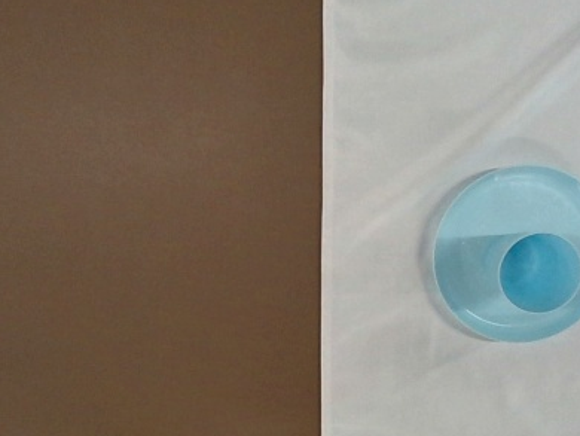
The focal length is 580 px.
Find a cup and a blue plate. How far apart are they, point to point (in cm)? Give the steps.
Cup: at (537, 267), depth ≈ 60.3 cm
Blue plate: at (479, 229), depth ≈ 60.3 cm
Gap in the image plane ≈ 7.3 cm
Depth gap = 60.3 - 60.3 = 0.0 cm
Distance = √(gap in the image plane² + depth gap²) = √(7.3² + 0.0²) = 7.3 cm
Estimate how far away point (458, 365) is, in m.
0.632
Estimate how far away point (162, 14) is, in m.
0.583
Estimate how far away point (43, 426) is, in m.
0.670
